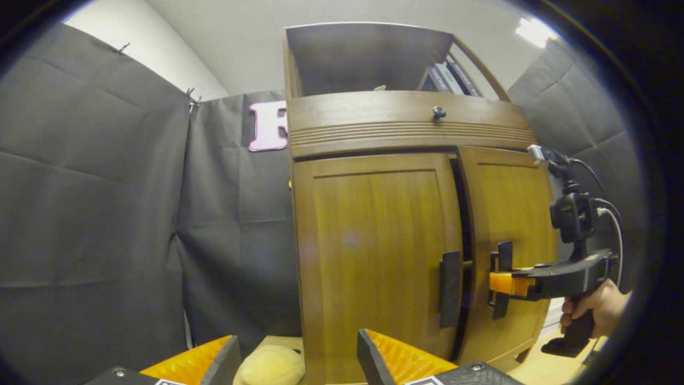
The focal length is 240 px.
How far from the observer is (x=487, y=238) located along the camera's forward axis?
13.93 inches

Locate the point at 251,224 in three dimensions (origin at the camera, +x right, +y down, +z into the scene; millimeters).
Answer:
(-391, 152, 941)

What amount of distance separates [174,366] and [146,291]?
0.86 meters

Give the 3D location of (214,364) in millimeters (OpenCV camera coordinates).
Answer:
(-66, 107, 79)

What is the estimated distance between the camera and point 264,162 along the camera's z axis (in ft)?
3.49

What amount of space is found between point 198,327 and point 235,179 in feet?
2.78

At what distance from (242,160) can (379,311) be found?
99.5 cm

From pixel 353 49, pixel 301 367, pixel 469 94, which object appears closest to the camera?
pixel 301 367

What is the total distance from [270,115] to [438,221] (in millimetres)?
1101

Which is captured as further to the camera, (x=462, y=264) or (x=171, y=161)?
(x=171, y=161)

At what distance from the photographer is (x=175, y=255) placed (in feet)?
2.56

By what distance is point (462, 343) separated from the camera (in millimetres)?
312

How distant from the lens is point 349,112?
44.8 centimetres

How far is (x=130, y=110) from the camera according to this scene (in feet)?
2.25

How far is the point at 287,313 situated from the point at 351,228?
28.82 inches

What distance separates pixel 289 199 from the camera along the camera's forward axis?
3.268ft

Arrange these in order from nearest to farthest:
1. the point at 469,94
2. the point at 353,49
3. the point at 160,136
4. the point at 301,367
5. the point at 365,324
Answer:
the point at 365,324 < the point at 301,367 < the point at 469,94 < the point at 353,49 < the point at 160,136

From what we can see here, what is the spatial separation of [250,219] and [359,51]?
3.046 ft

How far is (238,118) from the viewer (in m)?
1.17

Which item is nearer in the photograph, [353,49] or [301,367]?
[301,367]

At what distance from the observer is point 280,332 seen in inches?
32.51

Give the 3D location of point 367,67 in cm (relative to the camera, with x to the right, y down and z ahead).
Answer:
(13.3, -59.6, 85.1)

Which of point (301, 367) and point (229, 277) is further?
point (229, 277)
